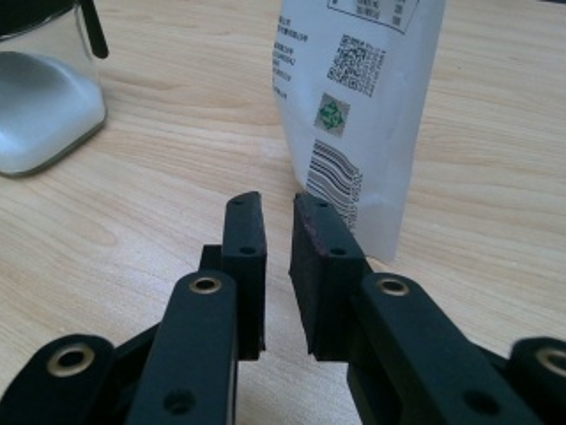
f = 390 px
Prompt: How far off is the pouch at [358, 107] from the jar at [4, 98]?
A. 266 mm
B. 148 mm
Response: B.

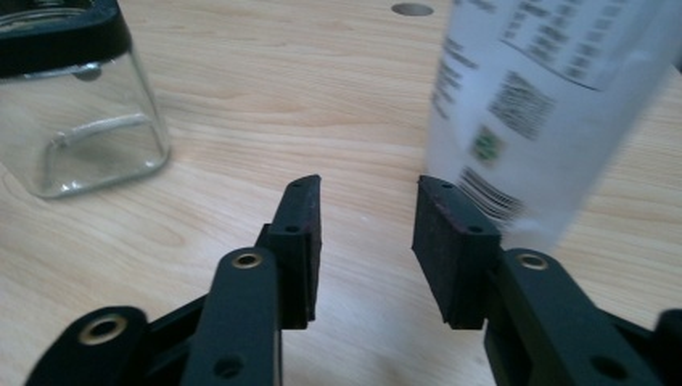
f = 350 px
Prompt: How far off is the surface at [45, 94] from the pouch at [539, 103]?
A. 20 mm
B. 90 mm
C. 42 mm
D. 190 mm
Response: D.

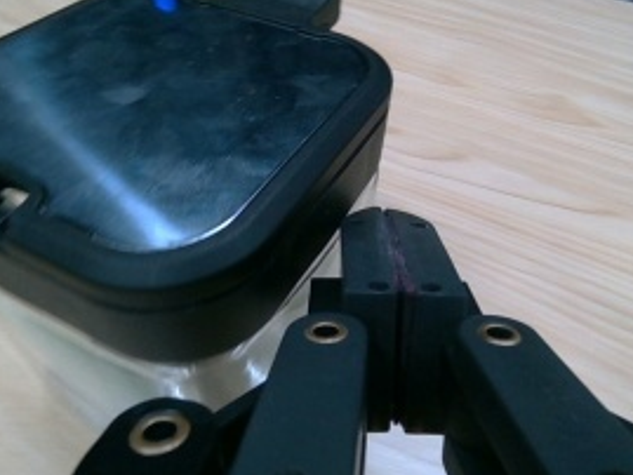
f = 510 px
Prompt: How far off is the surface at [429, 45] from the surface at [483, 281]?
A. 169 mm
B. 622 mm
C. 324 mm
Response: A.

